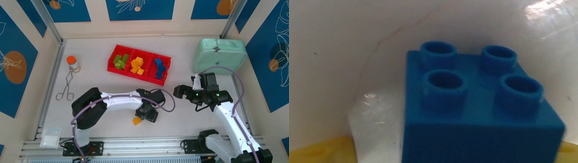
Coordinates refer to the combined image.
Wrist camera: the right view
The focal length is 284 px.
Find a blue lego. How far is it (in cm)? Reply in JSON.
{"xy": [476, 139], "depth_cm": 5.4}
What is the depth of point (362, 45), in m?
0.077
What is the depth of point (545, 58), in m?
0.084
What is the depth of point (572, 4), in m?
0.077
